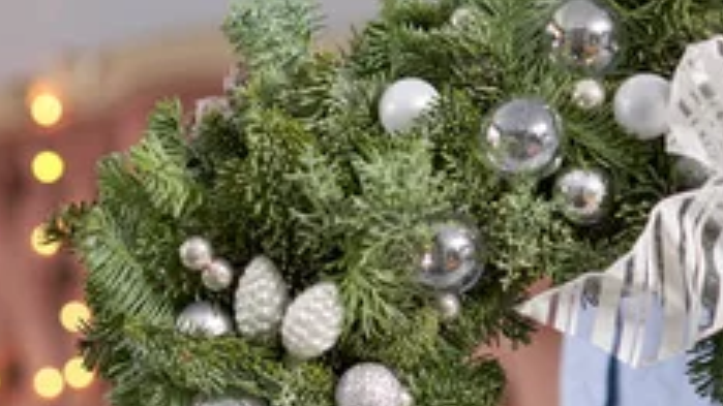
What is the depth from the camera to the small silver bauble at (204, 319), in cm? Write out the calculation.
Opposite edges: (175, 322), (231, 322)
True size parallel to the image plane ≈ 2.5 cm
Apparent size = 231 − 175 = 56 px
Focal length ≈ 1420 px
Distance from the camera = focal length × true size ÷ apparent size = 1420 × 2.5 ÷ 56 = 63.4 cm
